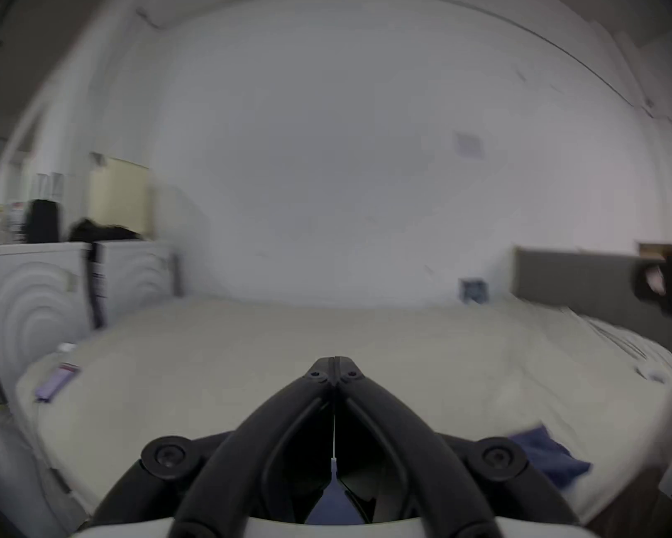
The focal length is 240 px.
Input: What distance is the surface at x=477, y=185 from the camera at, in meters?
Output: I'd say 1.274 meters.
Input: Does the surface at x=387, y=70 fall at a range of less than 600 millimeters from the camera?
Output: Nope.
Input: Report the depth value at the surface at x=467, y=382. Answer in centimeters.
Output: Around 48.9 centimeters.
